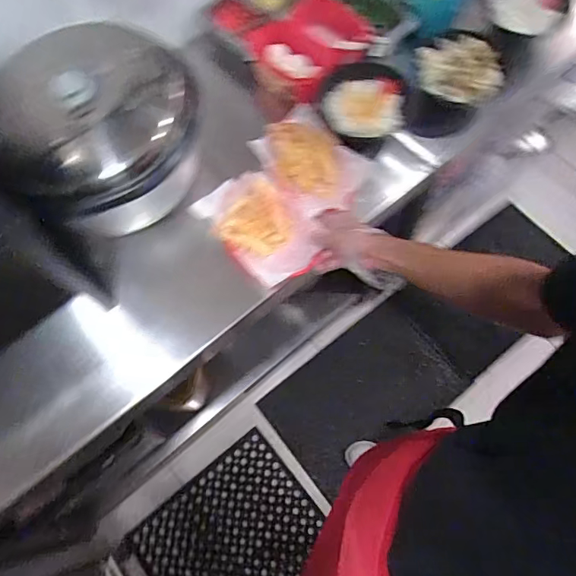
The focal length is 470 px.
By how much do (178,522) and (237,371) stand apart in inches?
19.92

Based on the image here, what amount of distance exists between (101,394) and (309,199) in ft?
1.992

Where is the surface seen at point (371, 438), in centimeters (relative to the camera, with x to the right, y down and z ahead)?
(27.0, 48.3, 151.6)

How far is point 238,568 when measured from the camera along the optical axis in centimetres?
139.5

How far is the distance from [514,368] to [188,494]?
1.094 m

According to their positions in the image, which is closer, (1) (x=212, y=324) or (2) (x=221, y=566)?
(1) (x=212, y=324)

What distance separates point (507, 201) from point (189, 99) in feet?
4.491

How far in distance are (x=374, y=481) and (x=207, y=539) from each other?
3.303 ft

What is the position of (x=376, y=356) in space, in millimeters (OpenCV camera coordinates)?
(300, 233, 1596)

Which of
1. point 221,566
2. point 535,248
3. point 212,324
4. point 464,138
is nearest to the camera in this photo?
point 212,324

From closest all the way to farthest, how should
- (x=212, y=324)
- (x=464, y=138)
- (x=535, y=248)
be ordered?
1. (x=212, y=324)
2. (x=464, y=138)
3. (x=535, y=248)

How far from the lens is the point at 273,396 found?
156.3 centimetres

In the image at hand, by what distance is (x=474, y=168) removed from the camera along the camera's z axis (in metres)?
1.335

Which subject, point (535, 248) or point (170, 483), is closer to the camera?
point (170, 483)

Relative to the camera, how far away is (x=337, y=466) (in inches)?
58.32

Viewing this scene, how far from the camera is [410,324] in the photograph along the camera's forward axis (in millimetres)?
1586

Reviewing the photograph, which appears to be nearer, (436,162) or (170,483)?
(436,162)

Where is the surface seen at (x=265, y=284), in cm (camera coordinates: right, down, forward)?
(-3.8, -0.6, 80.1)

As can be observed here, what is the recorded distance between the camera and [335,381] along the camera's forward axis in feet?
5.216

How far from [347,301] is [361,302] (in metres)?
0.054

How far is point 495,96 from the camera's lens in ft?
3.040

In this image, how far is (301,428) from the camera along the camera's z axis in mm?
1532

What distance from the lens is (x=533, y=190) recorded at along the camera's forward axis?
1.744m
